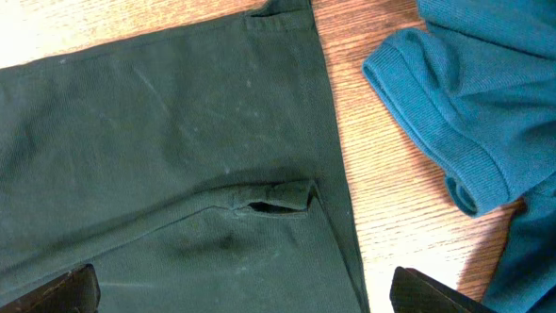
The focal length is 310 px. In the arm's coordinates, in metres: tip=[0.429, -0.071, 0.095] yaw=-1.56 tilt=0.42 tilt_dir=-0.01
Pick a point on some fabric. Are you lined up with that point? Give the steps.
Fabric: pixel (463, 78)
Where the gripper would land: (251, 220)
Gap right in the image: about 0.123 m
Gap up in the image: about 0.087 m
Image right, in the arm's axes = (cos(yaw), sin(yaw)) = (cos(-1.56), sin(-1.56)) = (0.011, -1.000)
Image up, in the arm's axes = (-sin(yaw), cos(yaw)) = (1.000, 0.011)
Move = gap right * image right + gap up * image up = 0.123 * (0.011, -1.000) + 0.087 * (1.000, 0.011) = (0.088, -0.122) m
Goal = tip + move = (0.429, -0.071) + (0.088, -0.122) = (0.517, -0.193) m
Distance to move = sqrt(0.088^2 + (-0.122)^2) = 0.150 m
Lined up (within 0.02 m)? 0.150 >= 0.02, so no
